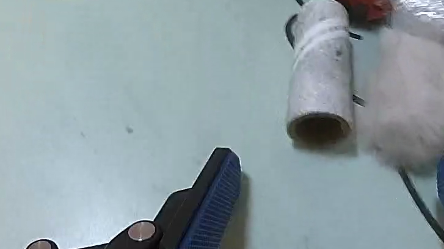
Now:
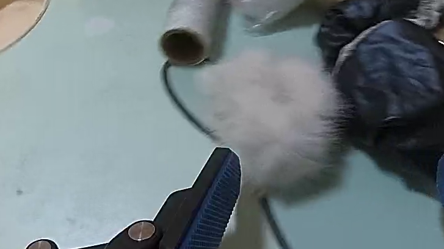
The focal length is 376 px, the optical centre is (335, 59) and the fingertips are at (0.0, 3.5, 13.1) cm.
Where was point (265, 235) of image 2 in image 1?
[401, 195]
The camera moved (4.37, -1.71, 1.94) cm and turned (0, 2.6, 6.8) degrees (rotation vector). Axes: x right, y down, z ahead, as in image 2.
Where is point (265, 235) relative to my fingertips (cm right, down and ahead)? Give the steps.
In image 1: (401, 195)
Lens distortion: large, but it mostly cancels out here
With the camera's turn undone = (401, 195) rotated by (0, -2.6, -6.8) degrees = (399, 186)
Shift in x = 399 − 265 = 134 px
Pixels from centre = 399 − 335 = 64 px
Depth = (focal length × move right − pixels from centre × move ahead) / shift = (376 × 4.37 − 64 × 1.94) / 134 = (1643.12 − 124.16) / 134 = 1518.96 / 134 = 11.3 cm
Right of the camera ≈ -2.3 cm
Down from the camera ≈ 5.8 cm
From the fingertips = (right, down, depth) − fingertips = (-2.3, 5.8, 11.3) − (0.0, 3.5, 13.1) = (-2.3, 2.3, -1.8) cm
Is that point where the fingertips would close? maybe
